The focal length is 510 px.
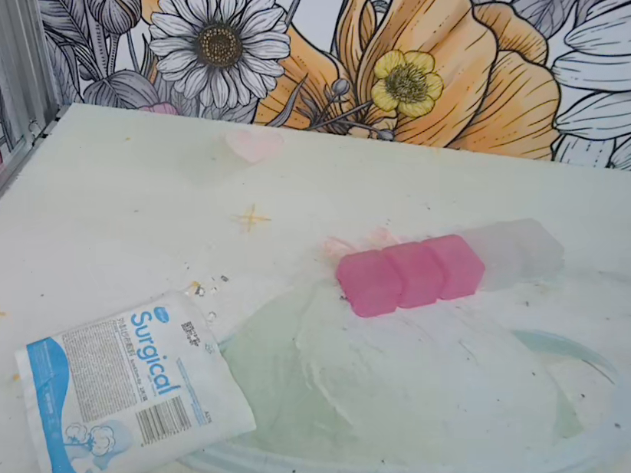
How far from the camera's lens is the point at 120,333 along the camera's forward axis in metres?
0.29

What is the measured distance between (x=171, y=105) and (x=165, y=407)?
1.054 feet

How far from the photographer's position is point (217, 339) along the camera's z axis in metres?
0.31

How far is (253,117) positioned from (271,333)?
251mm

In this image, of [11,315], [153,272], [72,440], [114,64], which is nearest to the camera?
[72,440]

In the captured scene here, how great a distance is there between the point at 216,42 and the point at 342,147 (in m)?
0.14

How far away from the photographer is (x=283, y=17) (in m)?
0.45

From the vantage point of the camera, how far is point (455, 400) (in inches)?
12.29

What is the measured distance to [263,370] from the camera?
11.96 inches

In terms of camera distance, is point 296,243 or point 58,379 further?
point 296,243

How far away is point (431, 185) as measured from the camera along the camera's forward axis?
450 millimetres

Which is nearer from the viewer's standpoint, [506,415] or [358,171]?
[506,415]

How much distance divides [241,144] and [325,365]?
21.9 cm

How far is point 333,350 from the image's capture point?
32.3cm

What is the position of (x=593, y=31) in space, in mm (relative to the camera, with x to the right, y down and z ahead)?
(201, -145, 448)

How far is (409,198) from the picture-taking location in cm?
43.6

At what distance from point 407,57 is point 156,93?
23.4cm

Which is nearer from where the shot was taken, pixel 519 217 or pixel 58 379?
pixel 58 379

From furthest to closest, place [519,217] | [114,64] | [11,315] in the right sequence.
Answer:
[114,64], [519,217], [11,315]

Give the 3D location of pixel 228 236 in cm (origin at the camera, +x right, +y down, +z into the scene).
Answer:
(-6.6, 0.0, 37.7)

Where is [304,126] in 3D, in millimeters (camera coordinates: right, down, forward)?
(-15, -100, 512)

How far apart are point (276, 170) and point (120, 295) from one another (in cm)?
17.2

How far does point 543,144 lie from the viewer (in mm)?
509
